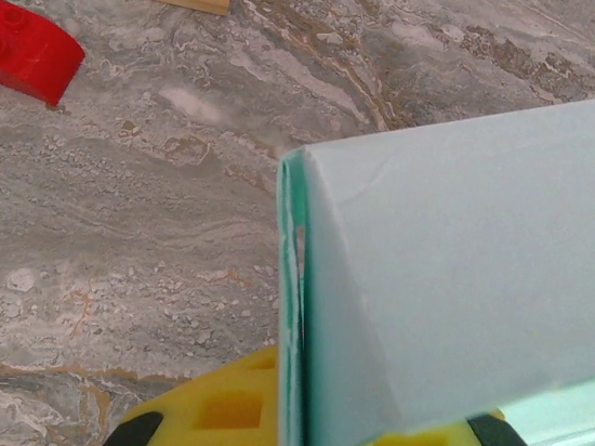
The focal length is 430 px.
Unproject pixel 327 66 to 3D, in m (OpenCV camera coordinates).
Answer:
(0.018, -0.094, 0.252)

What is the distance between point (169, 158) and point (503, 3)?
270mm

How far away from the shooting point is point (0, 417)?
0.572 feet

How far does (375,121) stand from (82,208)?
0.17 m

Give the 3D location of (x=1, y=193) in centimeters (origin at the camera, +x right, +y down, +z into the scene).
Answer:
(-13.3, -1.3, 19.1)

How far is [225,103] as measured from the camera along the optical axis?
0.751 feet

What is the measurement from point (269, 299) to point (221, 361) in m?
0.04

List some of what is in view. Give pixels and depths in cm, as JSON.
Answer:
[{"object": "red block", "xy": [13, 41], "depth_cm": 18.7}]

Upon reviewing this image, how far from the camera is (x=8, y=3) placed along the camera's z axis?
0.19 m

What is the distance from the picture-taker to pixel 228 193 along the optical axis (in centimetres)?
21.9

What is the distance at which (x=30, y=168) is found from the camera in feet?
0.64

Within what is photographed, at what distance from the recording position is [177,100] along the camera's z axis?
0.728ft

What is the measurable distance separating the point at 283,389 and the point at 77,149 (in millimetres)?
179

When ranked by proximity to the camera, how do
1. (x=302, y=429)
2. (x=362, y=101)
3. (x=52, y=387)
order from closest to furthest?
(x=302, y=429) → (x=52, y=387) → (x=362, y=101)

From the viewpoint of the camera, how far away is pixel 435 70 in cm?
27.4

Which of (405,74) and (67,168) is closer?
(67,168)

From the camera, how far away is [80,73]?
0.21 metres

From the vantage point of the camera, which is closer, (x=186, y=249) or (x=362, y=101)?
(x=186, y=249)
